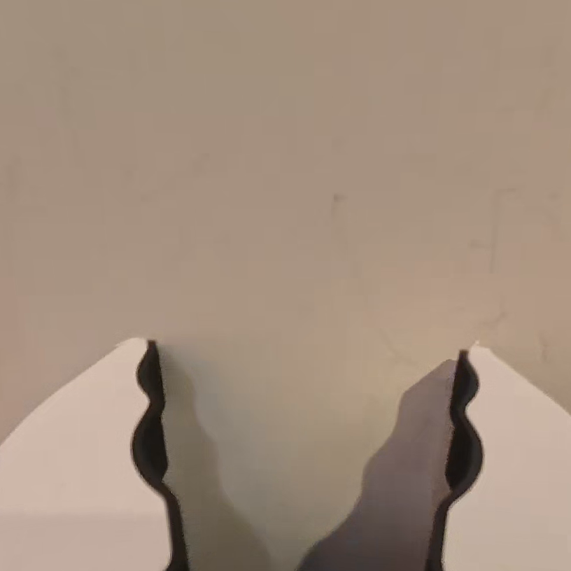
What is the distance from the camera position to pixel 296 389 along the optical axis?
0.142 metres

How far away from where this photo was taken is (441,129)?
0.169 m

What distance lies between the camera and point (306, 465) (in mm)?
135

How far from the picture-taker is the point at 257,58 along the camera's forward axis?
0.177m

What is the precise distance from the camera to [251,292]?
0.152 meters
